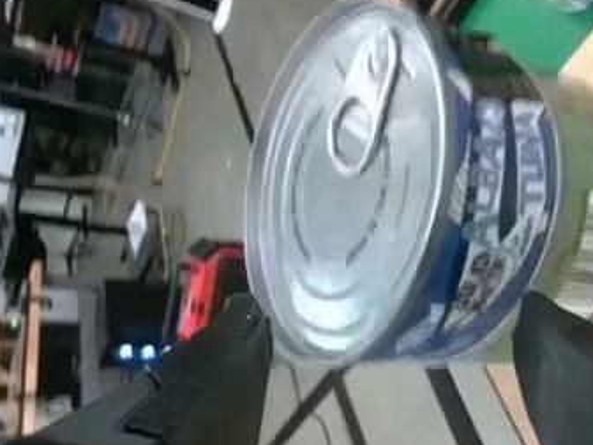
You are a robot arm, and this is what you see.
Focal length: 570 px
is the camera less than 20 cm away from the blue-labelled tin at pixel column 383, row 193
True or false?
True
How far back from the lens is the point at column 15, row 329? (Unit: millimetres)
3394 mm
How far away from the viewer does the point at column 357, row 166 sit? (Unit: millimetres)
124 mm
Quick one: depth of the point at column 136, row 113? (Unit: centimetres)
459.0 cm
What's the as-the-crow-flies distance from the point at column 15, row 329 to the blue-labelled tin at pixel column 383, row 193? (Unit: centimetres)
371.4 cm
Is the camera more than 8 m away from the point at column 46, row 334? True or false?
False
